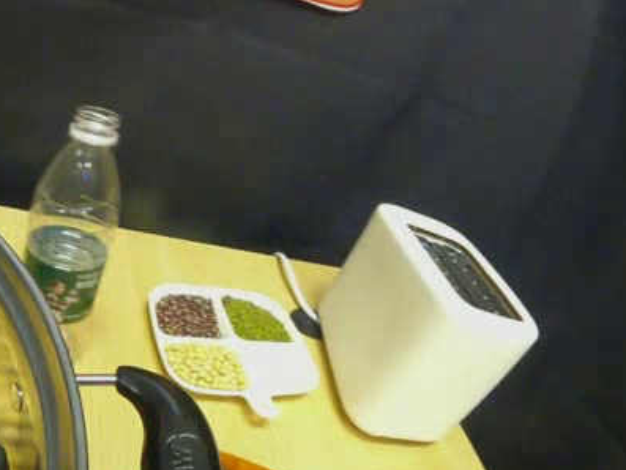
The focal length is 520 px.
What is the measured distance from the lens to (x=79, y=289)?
0.32 meters

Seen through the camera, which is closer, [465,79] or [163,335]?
[163,335]

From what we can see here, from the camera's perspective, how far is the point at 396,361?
426mm

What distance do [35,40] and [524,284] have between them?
896mm

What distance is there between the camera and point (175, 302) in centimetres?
49.8

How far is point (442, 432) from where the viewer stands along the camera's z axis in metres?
0.45

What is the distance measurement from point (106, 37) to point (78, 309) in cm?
39.4

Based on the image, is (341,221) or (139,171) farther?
(341,221)

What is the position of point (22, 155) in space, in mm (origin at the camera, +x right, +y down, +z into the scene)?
(-371, -123, 571)

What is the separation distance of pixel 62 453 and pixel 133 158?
0.59m

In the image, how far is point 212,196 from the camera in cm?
72.6

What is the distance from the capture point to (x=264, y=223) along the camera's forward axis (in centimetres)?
79.5

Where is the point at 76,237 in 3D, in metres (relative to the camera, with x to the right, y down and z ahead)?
(-0.152, 0.002, 0.300)

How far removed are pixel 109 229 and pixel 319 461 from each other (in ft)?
0.91

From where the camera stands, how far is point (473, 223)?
97.3 cm

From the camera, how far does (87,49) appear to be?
0.53 m

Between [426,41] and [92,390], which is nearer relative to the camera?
[92,390]

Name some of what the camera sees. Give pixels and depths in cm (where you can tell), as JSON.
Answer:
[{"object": "water bottle", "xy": [73, 216]}, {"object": "white box-shaped appliance", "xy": [426, 328], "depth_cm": 41.1}]
